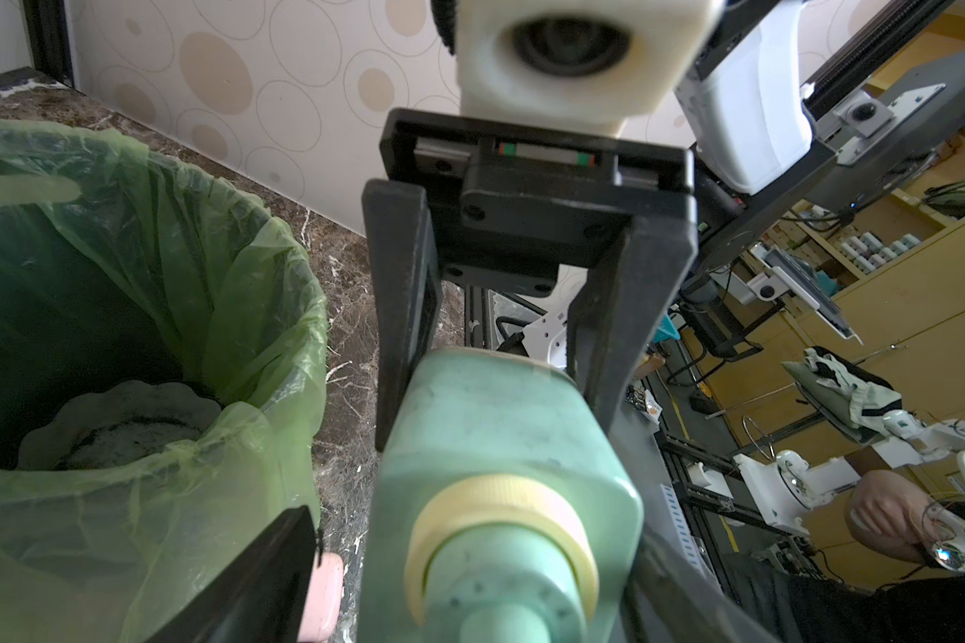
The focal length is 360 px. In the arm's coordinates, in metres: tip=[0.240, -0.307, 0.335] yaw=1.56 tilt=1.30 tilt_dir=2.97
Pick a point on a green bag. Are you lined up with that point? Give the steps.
Green bag: at (126, 271)
Spot straight below the gripper: (460, 524)
Offset right in the picture ≈ -0.178 m
Offset up in the picture ≈ 0.167 m
Picture right, in the arm's axes = (cos(yaw), sin(yaw)) = (cos(1.56), sin(1.56)) = (0.011, 1.000)
Picture up, in the arm's axes = (-sin(yaw), cos(yaw)) = (-1.000, 0.011)
Move = offset right × picture right + offset up × picture up = -0.178 × (0.011, 1.000) + 0.167 × (-1.000, 0.011) = (-0.169, -0.176) m
New position = tip + move = (0.240, -0.307) + (-0.169, -0.176) = (0.071, -0.483) m
Length of the move = √((-0.169)² + (-0.176)²) = 0.244 m
Lined up (within 0.02 m)? 0.244 ≥ 0.02, so no
